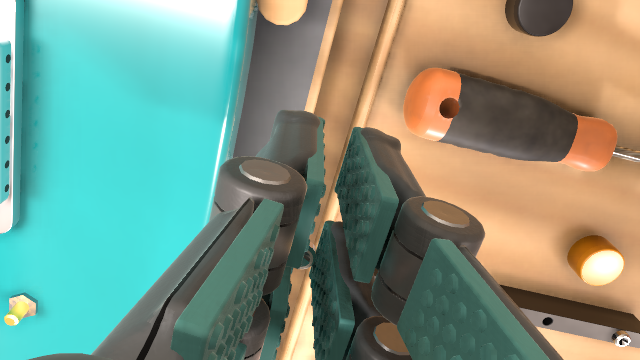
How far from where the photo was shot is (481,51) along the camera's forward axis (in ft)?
0.76

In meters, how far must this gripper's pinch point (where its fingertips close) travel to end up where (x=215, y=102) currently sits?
0.08

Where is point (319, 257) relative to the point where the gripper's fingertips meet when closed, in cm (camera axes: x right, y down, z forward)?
(0.1, 0.9, 1.2)

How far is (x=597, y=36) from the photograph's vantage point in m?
0.23

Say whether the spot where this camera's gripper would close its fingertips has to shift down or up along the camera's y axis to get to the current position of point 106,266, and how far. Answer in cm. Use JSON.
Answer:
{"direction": "down", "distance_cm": 2.5}

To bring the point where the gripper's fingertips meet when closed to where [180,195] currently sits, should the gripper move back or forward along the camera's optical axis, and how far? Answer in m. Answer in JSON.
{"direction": "forward", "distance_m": 0.072}

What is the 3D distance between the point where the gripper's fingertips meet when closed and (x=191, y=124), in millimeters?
85

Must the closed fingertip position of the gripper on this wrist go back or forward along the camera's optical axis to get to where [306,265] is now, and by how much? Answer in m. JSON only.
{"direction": "forward", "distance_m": 0.020}

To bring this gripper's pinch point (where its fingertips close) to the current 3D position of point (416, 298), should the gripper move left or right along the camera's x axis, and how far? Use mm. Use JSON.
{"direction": "right", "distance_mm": 17}

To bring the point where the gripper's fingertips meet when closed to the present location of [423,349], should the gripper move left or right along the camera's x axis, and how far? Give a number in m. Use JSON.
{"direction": "right", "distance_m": 0.017}

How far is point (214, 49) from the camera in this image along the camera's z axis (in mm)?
178

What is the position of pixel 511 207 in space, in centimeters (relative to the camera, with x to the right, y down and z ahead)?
(10.4, 1.5, 26.7)

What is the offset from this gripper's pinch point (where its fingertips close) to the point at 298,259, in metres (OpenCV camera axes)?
(-0.004, 0.003, -0.030)

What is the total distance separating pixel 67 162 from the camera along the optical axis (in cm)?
19.4

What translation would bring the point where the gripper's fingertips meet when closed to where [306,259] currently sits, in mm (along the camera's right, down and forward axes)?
(-3, 11, 21)

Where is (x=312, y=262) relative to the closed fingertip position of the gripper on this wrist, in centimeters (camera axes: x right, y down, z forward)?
(-0.2, 1.2, 2.0)

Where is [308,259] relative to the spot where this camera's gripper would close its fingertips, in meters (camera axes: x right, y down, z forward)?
(-0.003, 0.011, 0.021)
